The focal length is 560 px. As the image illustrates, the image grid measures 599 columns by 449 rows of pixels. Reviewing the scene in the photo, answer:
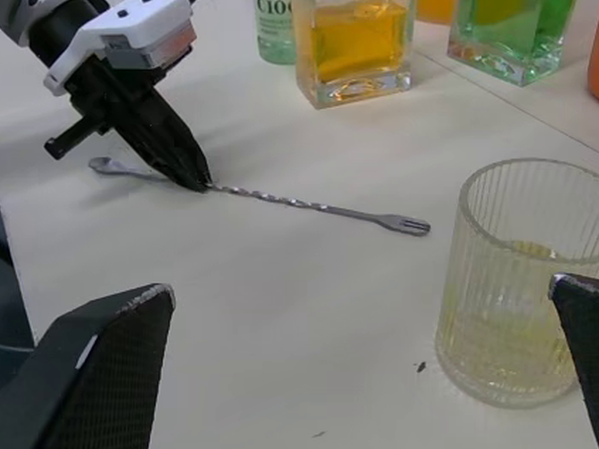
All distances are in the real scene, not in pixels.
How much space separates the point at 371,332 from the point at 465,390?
0.05 m

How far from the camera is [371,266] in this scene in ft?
1.05

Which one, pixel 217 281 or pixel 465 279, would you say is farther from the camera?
pixel 217 281

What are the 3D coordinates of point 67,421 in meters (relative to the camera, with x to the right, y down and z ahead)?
(-0.026, 0.022, 0.061)

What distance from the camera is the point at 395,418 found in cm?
24.6

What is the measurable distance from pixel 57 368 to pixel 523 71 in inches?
19.47

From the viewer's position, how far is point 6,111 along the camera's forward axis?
1.581 feet

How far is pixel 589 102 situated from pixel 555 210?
0.892ft

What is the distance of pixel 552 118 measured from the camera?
0.45 meters

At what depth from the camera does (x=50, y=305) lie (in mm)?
305

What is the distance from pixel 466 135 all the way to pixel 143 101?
9.37 inches

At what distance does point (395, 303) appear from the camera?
29.9 cm

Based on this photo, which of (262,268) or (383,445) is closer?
(383,445)

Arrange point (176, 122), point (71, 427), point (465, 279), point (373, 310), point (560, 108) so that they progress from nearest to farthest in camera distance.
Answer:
point (71, 427), point (465, 279), point (373, 310), point (176, 122), point (560, 108)

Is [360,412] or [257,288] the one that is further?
[257,288]

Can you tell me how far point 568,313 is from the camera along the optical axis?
97 mm

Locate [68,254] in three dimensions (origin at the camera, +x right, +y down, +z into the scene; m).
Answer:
(-0.139, 0.018, 0.338)

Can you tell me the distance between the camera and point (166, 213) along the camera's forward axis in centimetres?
36.7

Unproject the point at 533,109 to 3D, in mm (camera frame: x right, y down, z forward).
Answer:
(191, -94, 458)

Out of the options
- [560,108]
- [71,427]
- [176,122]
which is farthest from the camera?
[560,108]

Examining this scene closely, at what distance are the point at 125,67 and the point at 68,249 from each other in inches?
4.49

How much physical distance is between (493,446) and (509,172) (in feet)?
0.39

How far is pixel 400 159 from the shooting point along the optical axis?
0.41 meters
